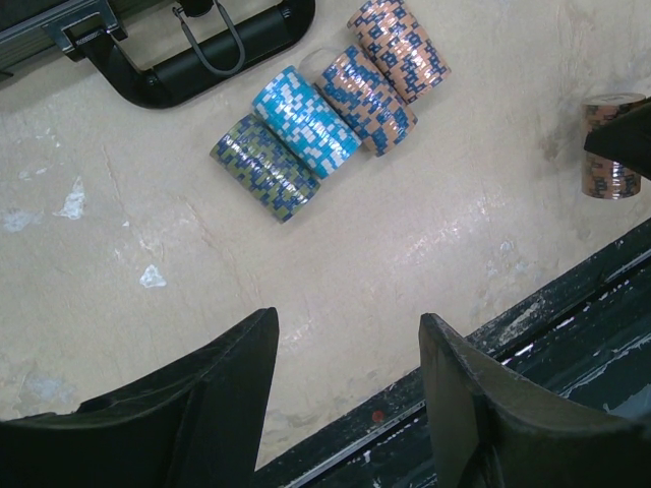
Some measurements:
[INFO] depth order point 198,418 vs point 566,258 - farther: point 566,258
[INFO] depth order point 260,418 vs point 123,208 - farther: point 123,208
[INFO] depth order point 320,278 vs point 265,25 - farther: point 320,278
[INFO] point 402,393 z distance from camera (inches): 14.7
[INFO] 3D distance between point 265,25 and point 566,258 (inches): 12.0
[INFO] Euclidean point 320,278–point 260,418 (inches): 8.6
